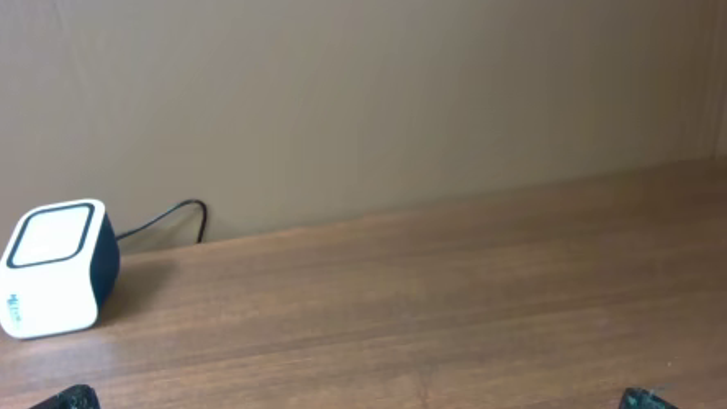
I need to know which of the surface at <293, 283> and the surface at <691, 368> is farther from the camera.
The surface at <293, 283>.

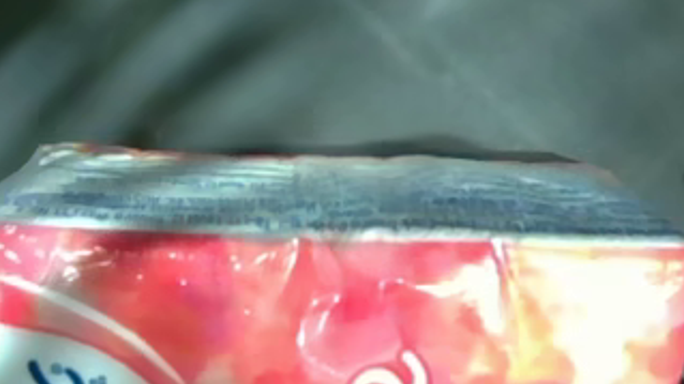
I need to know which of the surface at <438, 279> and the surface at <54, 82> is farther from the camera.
The surface at <54, 82>.

